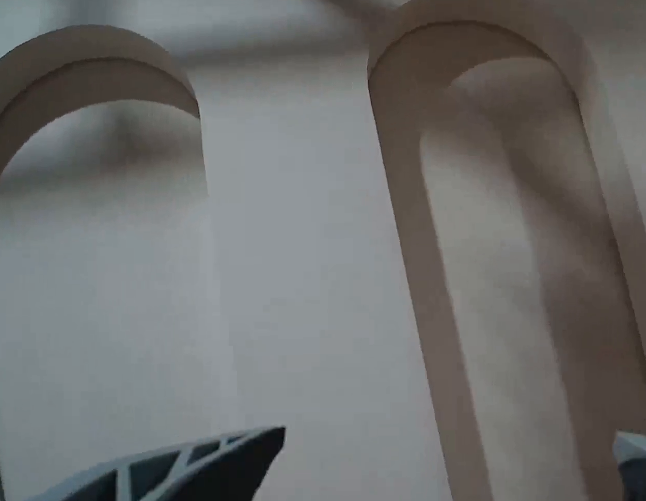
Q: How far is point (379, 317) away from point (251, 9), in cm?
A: 103.0 cm
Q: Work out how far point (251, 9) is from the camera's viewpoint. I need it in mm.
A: 1618 mm
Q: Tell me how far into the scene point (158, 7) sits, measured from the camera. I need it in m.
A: 1.622 m
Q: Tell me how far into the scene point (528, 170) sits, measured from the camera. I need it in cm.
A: 168.3 cm
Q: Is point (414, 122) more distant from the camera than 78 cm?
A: yes
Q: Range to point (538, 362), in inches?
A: 59.6 in
